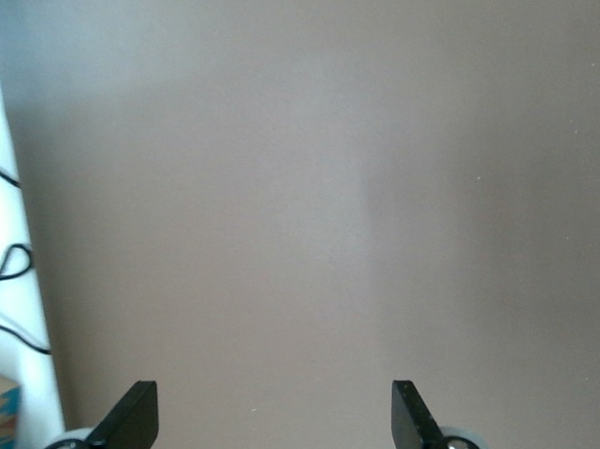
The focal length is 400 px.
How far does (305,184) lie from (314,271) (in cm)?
9.1

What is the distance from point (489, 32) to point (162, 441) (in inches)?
22.67

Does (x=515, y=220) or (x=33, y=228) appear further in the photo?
(x=33, y=228)

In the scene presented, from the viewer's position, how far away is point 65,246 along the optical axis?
1.618 feet

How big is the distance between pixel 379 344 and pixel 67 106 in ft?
1.47

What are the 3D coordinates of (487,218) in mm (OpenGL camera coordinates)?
(175, 6, -370)

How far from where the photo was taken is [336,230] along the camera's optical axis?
0.41 metres

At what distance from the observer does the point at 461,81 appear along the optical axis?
1.194 feet

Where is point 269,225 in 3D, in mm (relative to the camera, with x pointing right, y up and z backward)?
(-33, -1, -425)

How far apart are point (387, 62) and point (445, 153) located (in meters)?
0.10

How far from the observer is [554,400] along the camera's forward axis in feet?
1.22

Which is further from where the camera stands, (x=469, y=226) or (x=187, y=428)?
(x=187, y=428)

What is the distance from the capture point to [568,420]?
14.58 inches

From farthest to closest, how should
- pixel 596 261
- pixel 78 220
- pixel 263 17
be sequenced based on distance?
pixel 78 220
pixel 263 17
pixel 596 261

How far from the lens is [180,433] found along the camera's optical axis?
1.583ft

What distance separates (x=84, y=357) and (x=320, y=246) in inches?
13.61

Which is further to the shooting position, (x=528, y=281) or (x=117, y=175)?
(x=117, y=175)

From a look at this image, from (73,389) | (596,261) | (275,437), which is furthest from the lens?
(73,389)

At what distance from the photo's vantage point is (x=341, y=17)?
384mm

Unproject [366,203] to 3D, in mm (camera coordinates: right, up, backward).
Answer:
(66, 20, -396)

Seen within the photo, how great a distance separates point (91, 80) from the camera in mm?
459

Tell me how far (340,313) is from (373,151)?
16.9 centimetres

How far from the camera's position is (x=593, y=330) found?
35.8cm
